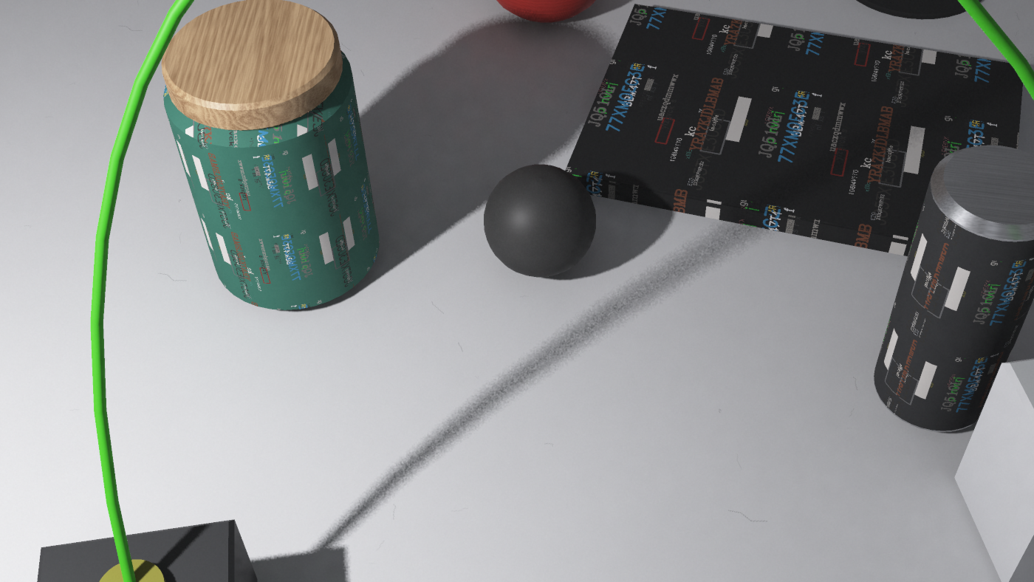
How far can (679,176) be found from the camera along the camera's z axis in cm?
67.6

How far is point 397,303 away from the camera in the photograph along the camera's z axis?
0.639 metres

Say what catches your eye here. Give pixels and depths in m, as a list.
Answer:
- ball (540,220): 0.607 m
- jar (272,151): 0.553 m

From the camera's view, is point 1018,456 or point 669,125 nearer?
point 1018,456

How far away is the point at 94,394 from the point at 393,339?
0.651ft

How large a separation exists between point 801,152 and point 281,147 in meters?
0.291

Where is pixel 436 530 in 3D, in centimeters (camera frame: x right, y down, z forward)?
(-3.5, 10.5, 55.1)

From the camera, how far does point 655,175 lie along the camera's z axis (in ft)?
2.223

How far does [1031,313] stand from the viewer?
2.039 ft

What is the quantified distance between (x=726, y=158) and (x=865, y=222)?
0.274ft

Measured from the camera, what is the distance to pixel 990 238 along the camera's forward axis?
0.479 m

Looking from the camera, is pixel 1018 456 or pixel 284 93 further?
pixel 284 93

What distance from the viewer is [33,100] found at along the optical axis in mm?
756

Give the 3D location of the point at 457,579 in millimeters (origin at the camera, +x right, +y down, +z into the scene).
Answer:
(-25, 123, 535)

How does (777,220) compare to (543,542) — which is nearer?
(543,542)

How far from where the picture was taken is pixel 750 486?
0.561 metres

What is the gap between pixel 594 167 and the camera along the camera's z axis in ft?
2.242

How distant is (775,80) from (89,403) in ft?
1.357
